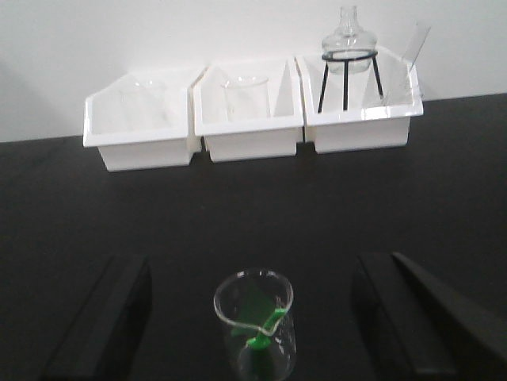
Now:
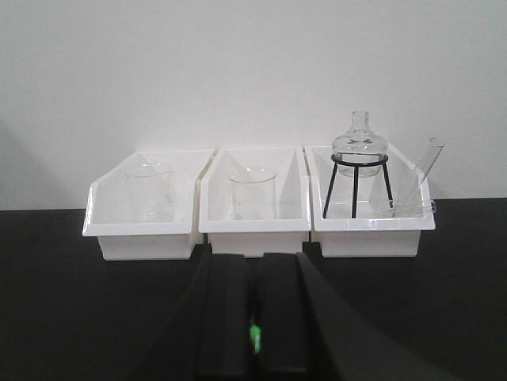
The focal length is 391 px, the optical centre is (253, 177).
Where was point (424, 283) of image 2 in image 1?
[412, 165]
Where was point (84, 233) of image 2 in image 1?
[85, 143]
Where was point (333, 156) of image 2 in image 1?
[324, 56]
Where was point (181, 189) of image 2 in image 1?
[176, 107]
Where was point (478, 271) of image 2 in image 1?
[465, 152]
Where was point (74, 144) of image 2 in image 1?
[65, 69]
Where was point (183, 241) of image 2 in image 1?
[181, 147]
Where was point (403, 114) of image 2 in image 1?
[394, 13]
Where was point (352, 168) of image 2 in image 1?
[342, 65]
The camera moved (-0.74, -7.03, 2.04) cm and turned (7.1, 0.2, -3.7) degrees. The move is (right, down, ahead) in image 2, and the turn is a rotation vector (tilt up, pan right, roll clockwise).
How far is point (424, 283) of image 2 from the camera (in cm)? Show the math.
In image 1: (412, 165)
Lens distortion: small
Without the rotation = (412, 165) rotated by (-7.1, -0.2, 3.7) degrees = (410, 224)
Shift in y = 224 - 283 = -59 px
Pixels from centre = 224 - 177 = 47 px
Depth = (focal length × move down - pixels from centre × move ahead) / shift = (391 × (-7.03) - 47 × 2.04) / (-59) = (-2748.73 - 95.88) / (-59) = -2844.61 / (-59) = 48.2 cm
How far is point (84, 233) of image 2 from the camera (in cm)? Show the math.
In image 1: (85, 143)
Lens distortion: small
Without the rotation = (85, 143) rotated by (-7.1, -0.2, 3.7) degrees = (85, 181)
Shift in y = 181 - 233 = -52 px
Pixels from centre = 181 - 177 = 4 px
Depth = (focal length × move down - pixels from centre × move ahead) / shift = (391 × (-7.03) - 4 × 2.04) / (-52) = (-2748.73 - 8.16) / (-52) = -2756.89 / (-52) = 53.0 cm
